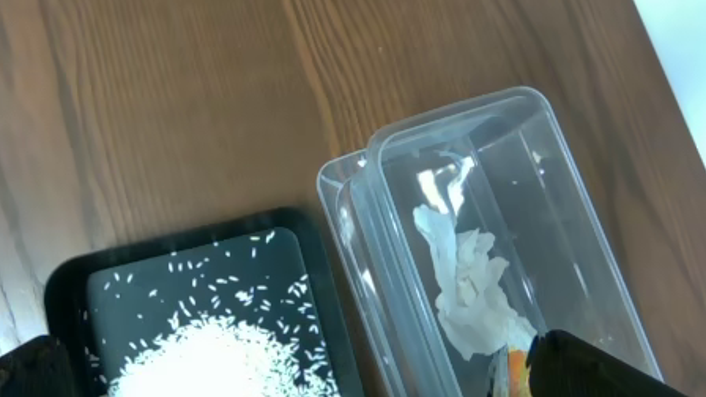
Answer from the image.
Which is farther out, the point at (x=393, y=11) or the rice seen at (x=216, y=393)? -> The farther one is the point at (x=393, y=11).
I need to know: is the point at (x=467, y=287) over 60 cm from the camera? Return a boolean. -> False
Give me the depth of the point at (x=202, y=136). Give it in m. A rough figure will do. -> Its depth is about 0.39 m.
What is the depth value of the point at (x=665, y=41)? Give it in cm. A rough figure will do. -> 53 cm or so.
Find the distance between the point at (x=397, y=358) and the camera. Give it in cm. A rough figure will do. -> Roughly 40 cm from the viewpoint.
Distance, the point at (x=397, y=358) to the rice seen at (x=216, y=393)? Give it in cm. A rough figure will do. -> Somewhere around 14 cm.
